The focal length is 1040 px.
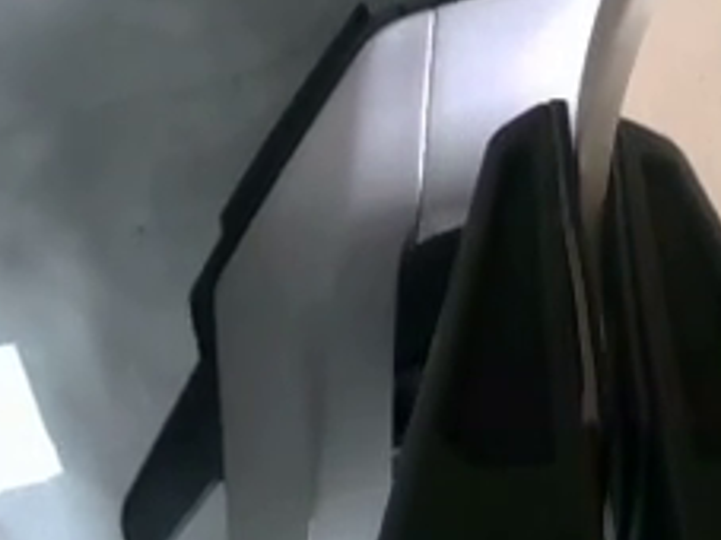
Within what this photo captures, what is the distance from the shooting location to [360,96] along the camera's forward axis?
446 mm

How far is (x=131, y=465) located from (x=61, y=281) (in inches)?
6.04

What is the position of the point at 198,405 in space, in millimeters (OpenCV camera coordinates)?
(-76, 65, 526)

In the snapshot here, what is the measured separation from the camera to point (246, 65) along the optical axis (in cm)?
67.0

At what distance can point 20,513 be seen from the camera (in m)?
0.800

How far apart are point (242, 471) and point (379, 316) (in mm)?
107

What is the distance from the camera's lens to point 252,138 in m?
0.688

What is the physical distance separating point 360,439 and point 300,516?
0.050m

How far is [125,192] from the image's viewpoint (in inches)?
27.51

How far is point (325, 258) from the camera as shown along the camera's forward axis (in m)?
0.473

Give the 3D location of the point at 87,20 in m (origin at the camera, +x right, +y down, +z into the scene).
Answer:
(-0.166, -0.155, 0.658)

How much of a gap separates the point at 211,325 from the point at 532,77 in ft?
0.626

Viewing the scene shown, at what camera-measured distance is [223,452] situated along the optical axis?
20.54 inches

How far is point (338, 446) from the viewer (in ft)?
1.650

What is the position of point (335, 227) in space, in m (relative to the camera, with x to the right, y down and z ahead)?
(-0.010, -0.020, 0.467)

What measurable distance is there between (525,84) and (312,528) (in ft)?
0.779

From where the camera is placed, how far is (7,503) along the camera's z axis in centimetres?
79.6
